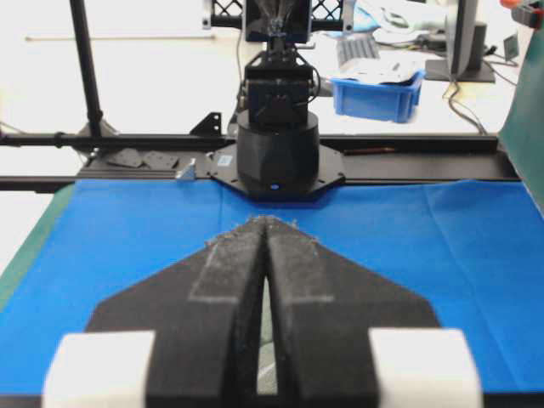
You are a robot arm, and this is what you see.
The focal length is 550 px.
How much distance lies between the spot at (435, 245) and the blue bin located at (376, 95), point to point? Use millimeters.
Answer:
750 millimeters.
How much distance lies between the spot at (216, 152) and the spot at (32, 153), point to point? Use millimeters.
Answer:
301 millimeters.
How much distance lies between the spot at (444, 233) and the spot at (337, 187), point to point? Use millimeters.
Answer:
169 millimeters.
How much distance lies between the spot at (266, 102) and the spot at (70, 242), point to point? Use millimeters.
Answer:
310 millimeters.
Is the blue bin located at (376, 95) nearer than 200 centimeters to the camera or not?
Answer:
Yep.
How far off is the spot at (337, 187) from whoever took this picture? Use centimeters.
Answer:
79.6 centimeters.
